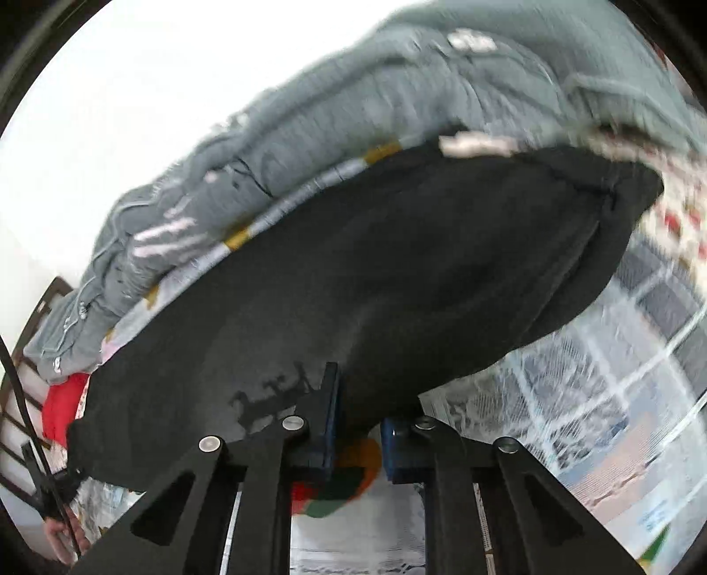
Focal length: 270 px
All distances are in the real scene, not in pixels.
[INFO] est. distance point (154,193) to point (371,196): 17 in
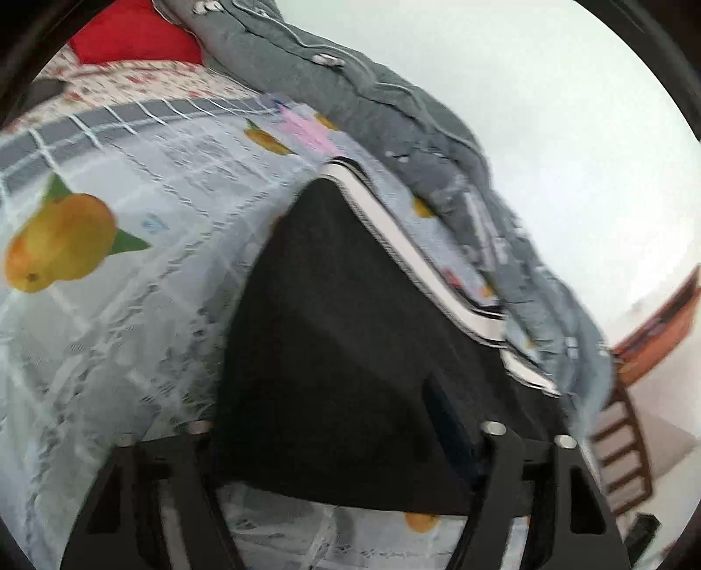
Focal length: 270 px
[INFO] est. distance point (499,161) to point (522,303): 18 in
